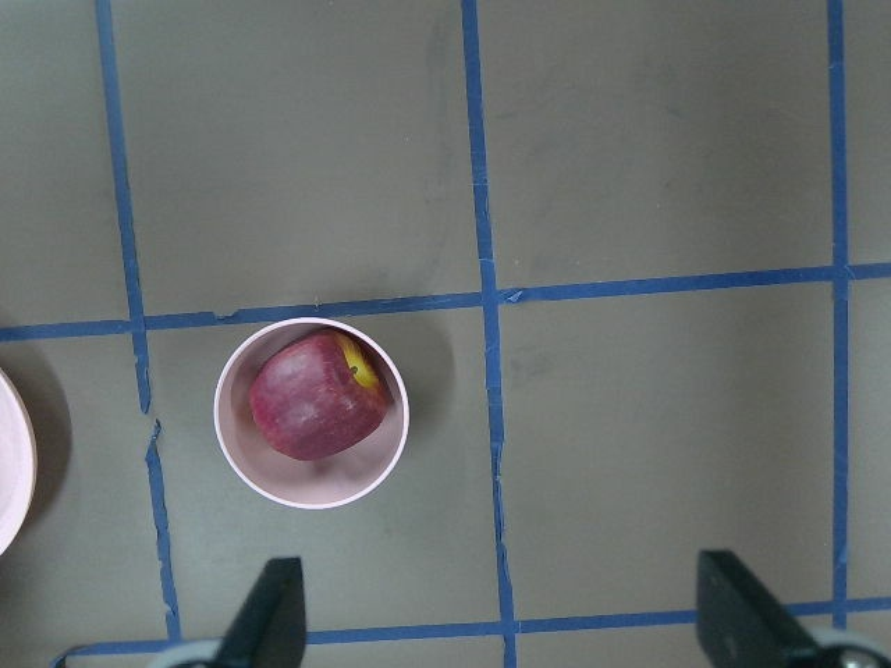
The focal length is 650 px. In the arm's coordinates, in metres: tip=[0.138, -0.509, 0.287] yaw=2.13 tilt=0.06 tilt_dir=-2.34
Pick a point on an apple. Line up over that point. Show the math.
Apple: at (320, 397)
Where the gripper would land: (476, 401)
Error right in the image: about -0.093 m
Error up in the image: about 0.014 m
Image right, in the arm's axes = (cos(yaw), sin(yaw)) = (cos(2.13), sin(2.13)) = (-0.531, 0.848)
Image up, in the arm's axes = (-sin(yaw), cos(yaw)) = (-0.848, -0.531)
Move = error right * image right + error up * image up = -0.093 * (-0.531, 0.848) + 0.014 * (-0.848, -0.531) = (0.038, -0.086) m
Target = tip + move = (0.138, -0.509) + (0.038, -0.086) = (0.176, -0.595) m
Distance to move = sqrt(0.038^2 + (-0.086)^2) = 0.094 m
Lined up already (within 0.02 m)? 0.094 >= 0.02, so no
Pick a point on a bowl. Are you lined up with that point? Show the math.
Bowl: at (332, 480)
Where the gripper would land: (476, 401)
Error right in the image: about -0.094 m
Error up in the image: about -0.045 m
Image right, in the arm's axes = (cos(yaw), sin(yaw)) = (cos(2.13), sin(2.13)) = (-0.531, 0.848)
Image up, in the arm's axes = (-sin(yaw), cos(yaw)) = (-0.848, -0.531)
Move = error right * image right + error up * image up = -0.094 * (-0.531, 0.848) + (-0.045) * (-0.848, -0.531) = (0.088, -0.056) m
Target = tip + move = (0.138, -0.509) + (0.088, -0.056) = (0.226, -0.565) m
Distance to move = sqrt(0.088^2 + (-0.056)^2) = 0.104 m
Lined up (within 0.02 m)? 0.104 >= 0.02, so no
